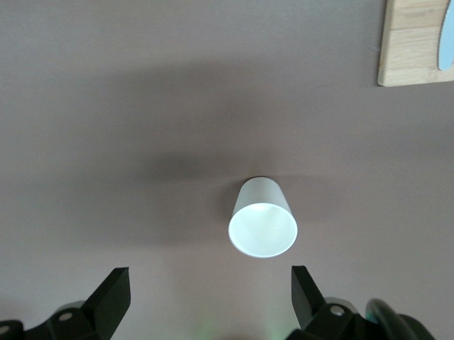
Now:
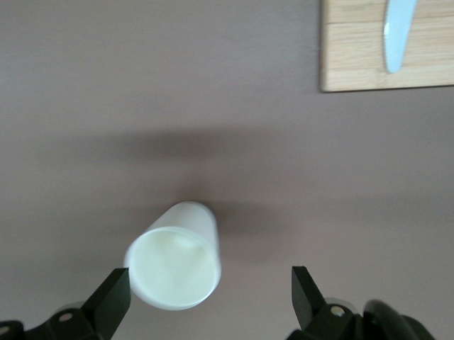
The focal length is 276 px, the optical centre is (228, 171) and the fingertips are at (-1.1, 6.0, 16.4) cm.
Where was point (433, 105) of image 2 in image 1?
out of view
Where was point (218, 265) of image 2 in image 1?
[295, 226]
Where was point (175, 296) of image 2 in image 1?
[263, 250]
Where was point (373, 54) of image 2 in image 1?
[427, 55]
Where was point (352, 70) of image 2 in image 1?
[408, 69]
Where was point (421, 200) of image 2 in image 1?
out of view
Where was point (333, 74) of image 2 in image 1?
[390, 72]
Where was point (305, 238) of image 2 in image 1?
[359, 199]
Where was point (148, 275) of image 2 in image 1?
[242, 237]
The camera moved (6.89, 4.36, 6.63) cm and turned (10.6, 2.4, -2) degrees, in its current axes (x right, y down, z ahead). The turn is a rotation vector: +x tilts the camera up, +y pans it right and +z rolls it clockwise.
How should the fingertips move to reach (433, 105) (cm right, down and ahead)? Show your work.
Same point in image 1: out of view, so can't triangulate
Depth by eye ≈ 25.8 cm
Right of the camera ≈ 19.4 cm
Down from the camera ≈ -6.3 cm
Offset = (right, down, depth) - fingertips = (19.4, -6.3, 25.8) - (-1.1, 6.0, 16.4) = (20.5, -12.3, 9.4) cm
Between the fingers? no
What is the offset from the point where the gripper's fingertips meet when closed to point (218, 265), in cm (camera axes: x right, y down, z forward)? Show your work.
Same point in image 1: (295, 226)
Lens distortion: small
Without the rotation = (295, 226) rotated by (-10.6, -2.4, 2) degrees = (283, 283)
Parallax in x = 283 - 218 = 65 px
Pixels from centre = 283 - 228 = 55 px
Depth = (focal length · move right - pixels from centre · move ahead) / parallax = (276 · 6.89 - 55 · 6.63) / 65 = (1901.64 - 364.65) / 65 = 1536.99 / 65 = 23.6 cm
Right of the camera = (x - centre x) · depth / focal length = (218 - 228) · 23.6 / 276 = -0.9 cm
Down from the camera = (y - centre y) · depth / focal length = (265 - 171) · 23.6 / 276 = 8.0 cm
Offset = (right, down, depth) - fingertips = (-0.9, 8.0, 23.6) - (-1.1, 6.0, 16.4) = (0.2, 2.0, 7.2) cm
Between the fingers? no
